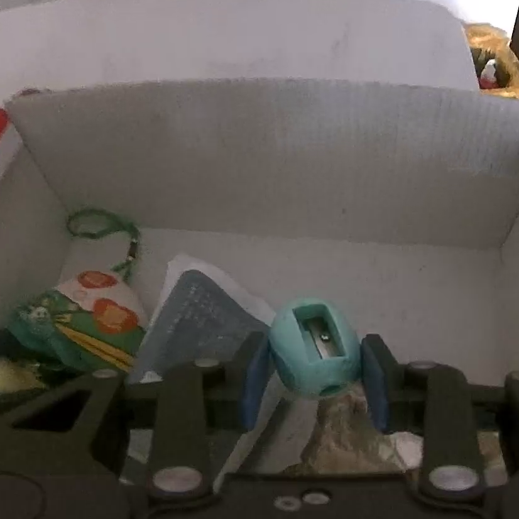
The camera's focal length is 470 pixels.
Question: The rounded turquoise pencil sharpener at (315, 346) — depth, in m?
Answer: About 0.136 m.

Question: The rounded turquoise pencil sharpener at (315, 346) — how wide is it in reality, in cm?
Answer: About 2.5 cm, judging by the image.

